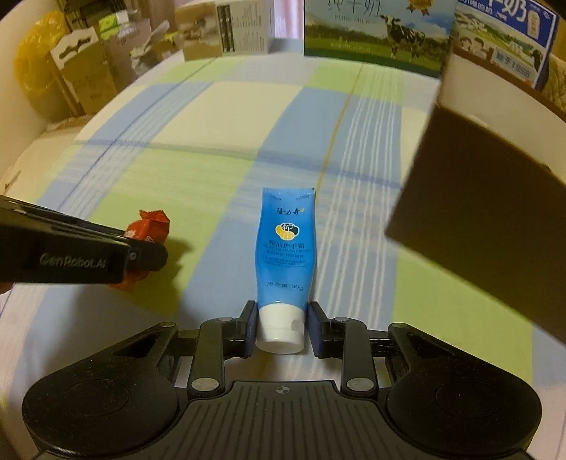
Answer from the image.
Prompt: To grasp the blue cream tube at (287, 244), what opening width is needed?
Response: About 3.7 cm

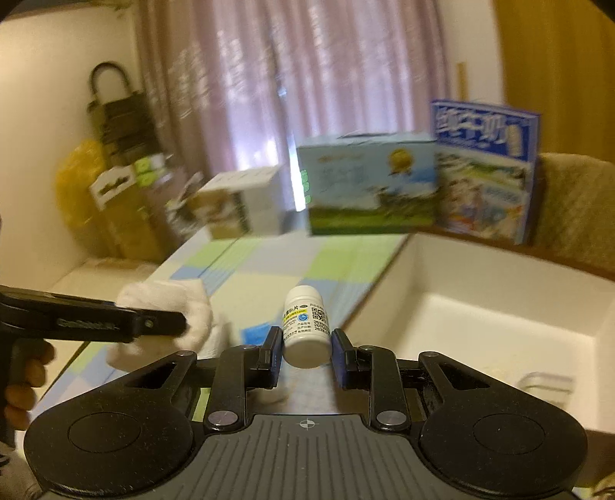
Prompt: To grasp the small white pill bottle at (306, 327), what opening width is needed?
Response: About 2.2 cm

